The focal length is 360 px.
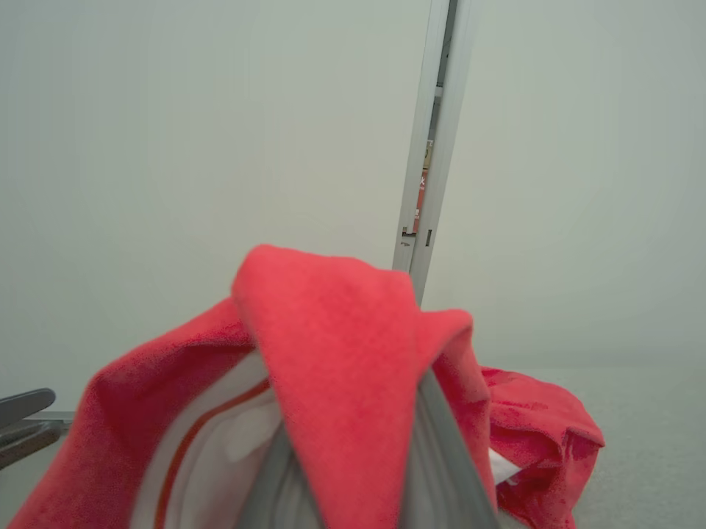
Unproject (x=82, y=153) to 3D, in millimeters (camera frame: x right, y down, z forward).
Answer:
(-431, -177, 564)

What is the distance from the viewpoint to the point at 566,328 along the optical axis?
33.05 inches

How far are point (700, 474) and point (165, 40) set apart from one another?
881 mm

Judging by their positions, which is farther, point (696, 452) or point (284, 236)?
point (284, 236)

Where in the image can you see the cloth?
(333,346)

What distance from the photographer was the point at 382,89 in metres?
0.612

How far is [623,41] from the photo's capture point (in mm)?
636

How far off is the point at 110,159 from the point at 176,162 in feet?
0.329

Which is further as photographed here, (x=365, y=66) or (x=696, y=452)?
(x=365, y=66)

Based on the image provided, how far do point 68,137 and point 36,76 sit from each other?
92 mm

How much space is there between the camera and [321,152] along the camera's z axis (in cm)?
62.9

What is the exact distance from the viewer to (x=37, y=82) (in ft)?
1.696

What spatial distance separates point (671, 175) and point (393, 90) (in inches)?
25.01

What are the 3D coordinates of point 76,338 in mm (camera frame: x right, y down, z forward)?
(-515, 138, 661)

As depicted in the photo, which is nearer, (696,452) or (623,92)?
(696,452)

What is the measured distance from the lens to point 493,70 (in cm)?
62.5

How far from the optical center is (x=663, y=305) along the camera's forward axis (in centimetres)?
86.5

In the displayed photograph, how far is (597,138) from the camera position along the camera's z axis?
27.38 inches
